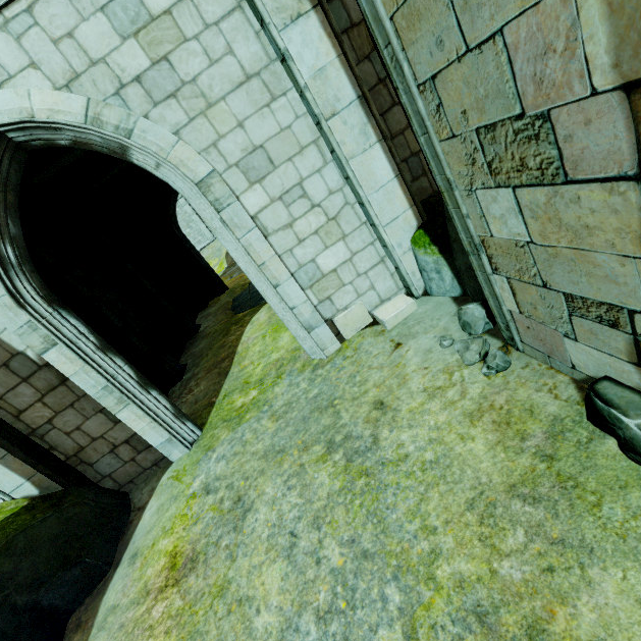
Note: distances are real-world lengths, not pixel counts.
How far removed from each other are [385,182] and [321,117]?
119 centimetres

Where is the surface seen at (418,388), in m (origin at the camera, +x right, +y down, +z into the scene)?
(1.13, 0.79, 3.75)

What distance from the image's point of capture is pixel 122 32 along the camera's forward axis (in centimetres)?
370

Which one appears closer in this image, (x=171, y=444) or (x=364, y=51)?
(x=364, y=51)

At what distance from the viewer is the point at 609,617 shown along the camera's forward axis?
67.2 inches

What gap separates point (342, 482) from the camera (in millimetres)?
3319

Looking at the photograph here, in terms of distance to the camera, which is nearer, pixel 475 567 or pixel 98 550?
pixel 475 567

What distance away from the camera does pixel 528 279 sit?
252cm

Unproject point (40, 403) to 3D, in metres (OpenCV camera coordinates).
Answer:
(-4.16, 1.22, 4.86)

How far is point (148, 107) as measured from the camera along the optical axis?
397 centimetres

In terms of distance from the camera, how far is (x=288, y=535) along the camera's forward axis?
125 inches

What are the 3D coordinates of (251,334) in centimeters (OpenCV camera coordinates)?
(-183, 38, 864)

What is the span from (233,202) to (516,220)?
137 inches

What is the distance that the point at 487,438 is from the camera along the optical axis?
111 inches

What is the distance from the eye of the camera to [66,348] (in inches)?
180

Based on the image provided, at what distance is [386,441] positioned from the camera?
342 centimetres

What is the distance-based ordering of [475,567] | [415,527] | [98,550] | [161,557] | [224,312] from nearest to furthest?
[475,567]
[415,527]
[161,557]
[98,550]
[224,312]

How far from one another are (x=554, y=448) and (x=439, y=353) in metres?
1.67

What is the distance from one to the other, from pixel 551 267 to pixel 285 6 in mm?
4015

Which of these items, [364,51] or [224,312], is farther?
[224,312]

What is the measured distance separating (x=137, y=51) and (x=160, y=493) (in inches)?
233

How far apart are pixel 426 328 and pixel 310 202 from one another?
246 cm

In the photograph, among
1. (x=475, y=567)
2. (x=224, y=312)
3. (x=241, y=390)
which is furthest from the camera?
(x=224, y=312)
